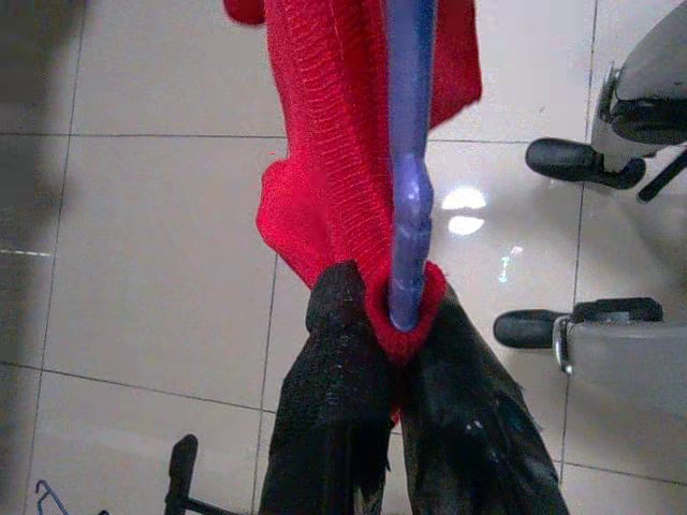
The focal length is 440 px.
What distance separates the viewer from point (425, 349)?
6.4 cm

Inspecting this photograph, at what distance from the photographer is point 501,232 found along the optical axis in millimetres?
728

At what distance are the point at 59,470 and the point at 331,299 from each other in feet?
3.788

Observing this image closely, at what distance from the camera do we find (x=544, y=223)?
0.713 meters

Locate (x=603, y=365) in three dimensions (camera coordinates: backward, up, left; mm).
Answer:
(-386, -92, -227)

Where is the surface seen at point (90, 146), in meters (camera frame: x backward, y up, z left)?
(-0.953, 0.254, 0.569)

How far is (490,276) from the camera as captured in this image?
73.1 cm

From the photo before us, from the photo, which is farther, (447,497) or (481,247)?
(481,247)

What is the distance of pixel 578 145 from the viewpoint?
690mm

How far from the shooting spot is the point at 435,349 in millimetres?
63

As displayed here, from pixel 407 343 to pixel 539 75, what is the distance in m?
0.796

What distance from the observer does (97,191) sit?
0.946 metres

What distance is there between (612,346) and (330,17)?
382 millimetres

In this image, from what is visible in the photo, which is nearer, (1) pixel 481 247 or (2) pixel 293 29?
(2) pixel 293 29

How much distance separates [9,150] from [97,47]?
1.037ft

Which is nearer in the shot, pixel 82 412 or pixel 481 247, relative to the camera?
pixel 481 247

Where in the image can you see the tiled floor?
(141, 214)

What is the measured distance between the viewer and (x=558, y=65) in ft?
2.353
